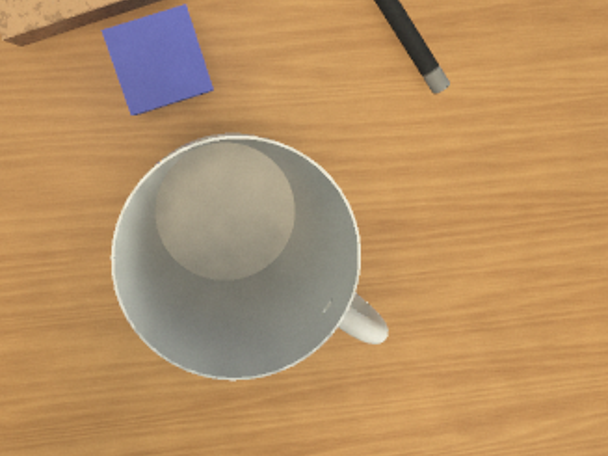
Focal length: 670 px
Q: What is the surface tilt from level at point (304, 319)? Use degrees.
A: 88
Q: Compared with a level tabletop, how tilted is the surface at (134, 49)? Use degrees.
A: 0
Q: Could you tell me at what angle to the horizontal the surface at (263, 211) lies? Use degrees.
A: 0
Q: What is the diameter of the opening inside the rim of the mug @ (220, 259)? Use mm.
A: 91
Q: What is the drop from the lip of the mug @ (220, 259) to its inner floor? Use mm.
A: 117
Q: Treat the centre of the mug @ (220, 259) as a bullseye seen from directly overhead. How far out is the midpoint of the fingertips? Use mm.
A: 19
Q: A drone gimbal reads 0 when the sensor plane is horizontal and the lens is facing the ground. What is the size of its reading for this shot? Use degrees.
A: 14
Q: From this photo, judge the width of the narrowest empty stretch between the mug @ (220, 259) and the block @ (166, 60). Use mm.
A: 20
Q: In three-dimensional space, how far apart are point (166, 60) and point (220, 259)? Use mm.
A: 113
